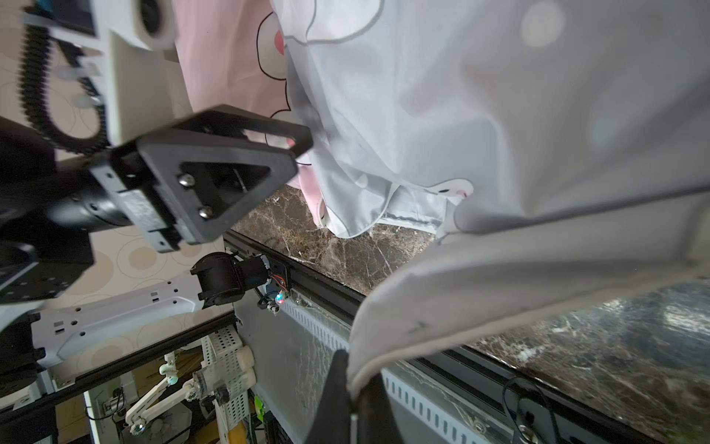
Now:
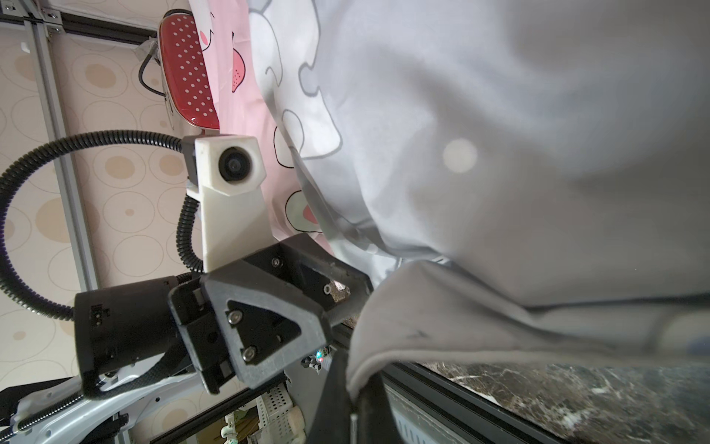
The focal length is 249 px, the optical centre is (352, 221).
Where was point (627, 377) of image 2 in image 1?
[587, 319]
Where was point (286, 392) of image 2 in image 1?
[235, 333]
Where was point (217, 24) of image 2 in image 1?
out of view
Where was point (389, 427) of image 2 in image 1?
on the gripper
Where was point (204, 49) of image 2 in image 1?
out of view
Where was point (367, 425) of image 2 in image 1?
on the gripper
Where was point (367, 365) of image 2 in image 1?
moved
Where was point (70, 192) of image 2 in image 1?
out of view
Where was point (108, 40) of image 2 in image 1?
out of view
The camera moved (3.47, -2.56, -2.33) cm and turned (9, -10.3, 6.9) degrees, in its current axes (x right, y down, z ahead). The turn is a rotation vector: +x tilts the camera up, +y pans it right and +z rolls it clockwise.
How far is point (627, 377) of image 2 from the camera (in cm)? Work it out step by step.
In image 1: (587, 319)
Lens distortion: small, but non-square pixels can throw off triangulation
Depth by eye ≈ 16.6 cm
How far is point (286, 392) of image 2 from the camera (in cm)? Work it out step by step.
In image 1: (235, 333)
Lens distortion: small, but non-square pixels can throw off triangulation
Depth by eye ≈ 85.2 cm
